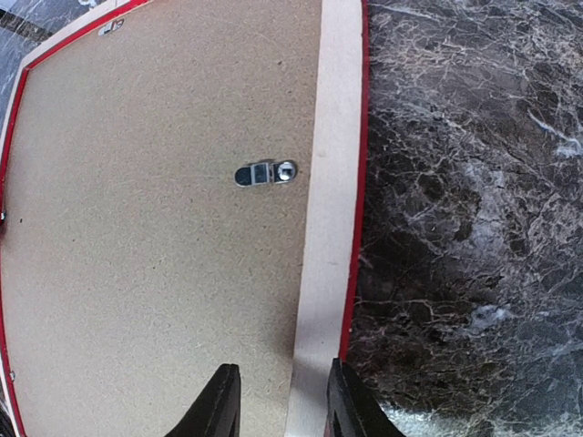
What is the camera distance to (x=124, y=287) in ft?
0.476

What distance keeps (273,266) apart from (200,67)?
0.336ft

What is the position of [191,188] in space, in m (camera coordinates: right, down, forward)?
(-0.041, -0.014, 0.134)

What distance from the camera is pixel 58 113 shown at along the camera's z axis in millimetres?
185

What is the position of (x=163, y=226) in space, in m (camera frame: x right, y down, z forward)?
(-0.056, 0.003, 0.138)

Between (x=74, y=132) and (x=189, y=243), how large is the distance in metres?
0.127

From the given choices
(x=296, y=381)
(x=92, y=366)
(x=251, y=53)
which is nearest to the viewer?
(x=296, y=381)

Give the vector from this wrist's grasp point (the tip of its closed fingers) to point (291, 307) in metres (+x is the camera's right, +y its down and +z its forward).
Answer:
(0.003, -0.019, 0.020)

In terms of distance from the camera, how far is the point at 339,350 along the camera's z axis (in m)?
0.101

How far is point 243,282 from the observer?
12.2cm

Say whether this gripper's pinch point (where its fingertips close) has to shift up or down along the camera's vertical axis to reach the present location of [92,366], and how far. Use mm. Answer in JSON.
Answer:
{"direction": "down", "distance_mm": 40}

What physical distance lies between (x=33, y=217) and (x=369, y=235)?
235 millimetres

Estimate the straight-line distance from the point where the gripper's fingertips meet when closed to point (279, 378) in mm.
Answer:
23

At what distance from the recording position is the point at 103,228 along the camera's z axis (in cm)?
15.3

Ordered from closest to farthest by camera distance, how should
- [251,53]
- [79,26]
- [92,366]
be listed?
[251,53], [92,366], [79,26]

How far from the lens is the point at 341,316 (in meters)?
0.101

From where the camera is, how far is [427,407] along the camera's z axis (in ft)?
0.326

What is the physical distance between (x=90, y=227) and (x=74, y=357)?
9.2 cm

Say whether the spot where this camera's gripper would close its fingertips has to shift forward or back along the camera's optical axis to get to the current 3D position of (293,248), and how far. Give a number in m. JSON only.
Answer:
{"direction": "forward", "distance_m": 0.022}

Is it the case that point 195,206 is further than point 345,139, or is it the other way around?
point 195,206

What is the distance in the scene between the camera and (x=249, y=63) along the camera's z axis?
0.425 ft

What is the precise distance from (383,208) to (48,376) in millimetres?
267

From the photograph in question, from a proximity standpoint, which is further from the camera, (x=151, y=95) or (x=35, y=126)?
(x=35, y=126)

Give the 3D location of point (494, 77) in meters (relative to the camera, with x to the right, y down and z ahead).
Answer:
(0.085, -0.057, 0.097)

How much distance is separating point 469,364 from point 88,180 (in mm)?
213

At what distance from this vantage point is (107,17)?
17.5 cm

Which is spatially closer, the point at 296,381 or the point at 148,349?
the point at 296,381
